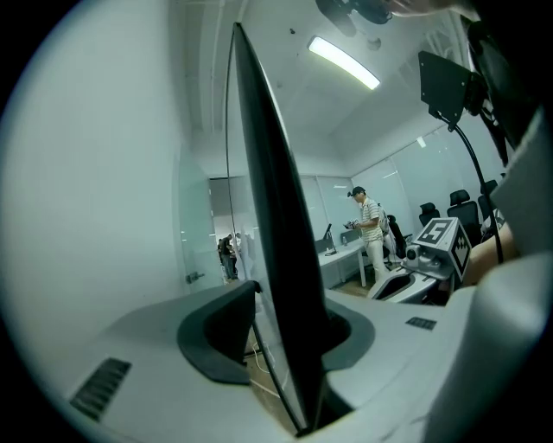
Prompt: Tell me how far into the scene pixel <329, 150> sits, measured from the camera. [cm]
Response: I'd estimate 296.2 centimeters.

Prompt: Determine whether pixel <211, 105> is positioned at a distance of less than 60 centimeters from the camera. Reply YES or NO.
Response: NO

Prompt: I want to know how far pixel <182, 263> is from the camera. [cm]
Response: It's about 85.5 centimeters away.

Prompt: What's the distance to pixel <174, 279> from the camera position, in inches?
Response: That's 27.0 inches.

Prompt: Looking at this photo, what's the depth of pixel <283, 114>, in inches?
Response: Depth: 80.2 inches.

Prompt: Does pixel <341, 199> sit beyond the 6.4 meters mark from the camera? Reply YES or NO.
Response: NO

